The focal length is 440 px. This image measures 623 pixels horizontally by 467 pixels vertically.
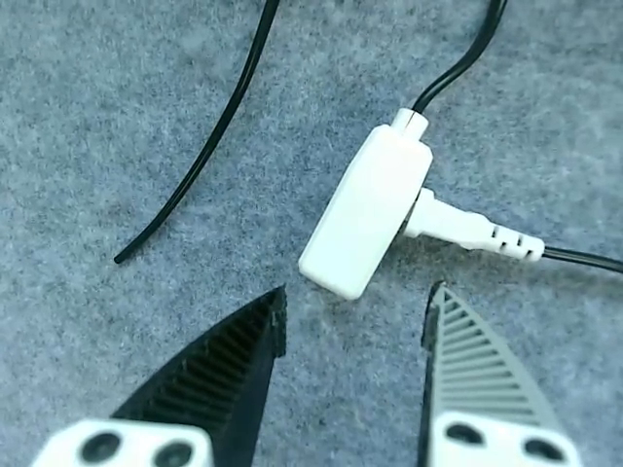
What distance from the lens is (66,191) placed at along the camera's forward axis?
21.6 cm

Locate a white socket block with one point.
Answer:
(370, 208)

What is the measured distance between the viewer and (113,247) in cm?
20.7

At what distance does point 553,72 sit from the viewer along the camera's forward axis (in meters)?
0.15

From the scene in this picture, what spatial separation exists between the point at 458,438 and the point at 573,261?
0.09 meters

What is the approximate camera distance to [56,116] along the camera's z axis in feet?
0.72

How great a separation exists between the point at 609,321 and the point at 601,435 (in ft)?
0.12

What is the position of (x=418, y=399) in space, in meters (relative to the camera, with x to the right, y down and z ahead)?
(0.039, 0.059, 0.161)

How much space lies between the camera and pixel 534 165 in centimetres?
15.3

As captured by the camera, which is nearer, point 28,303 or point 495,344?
point 495,344

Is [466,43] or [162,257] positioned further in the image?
[162,257]

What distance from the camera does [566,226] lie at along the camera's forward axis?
5.86 inches

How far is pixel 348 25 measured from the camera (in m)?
0.17

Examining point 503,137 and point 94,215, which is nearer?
point 503,137

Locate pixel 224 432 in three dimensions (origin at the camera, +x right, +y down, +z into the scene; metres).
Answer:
(-0.016, 0.036, 0.081)

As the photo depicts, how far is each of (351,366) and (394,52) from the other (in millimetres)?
120

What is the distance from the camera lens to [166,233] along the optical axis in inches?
7.72

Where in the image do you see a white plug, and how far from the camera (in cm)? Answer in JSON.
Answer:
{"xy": [467, 233], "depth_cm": 14.7}

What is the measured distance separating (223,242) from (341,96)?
0.08 meters
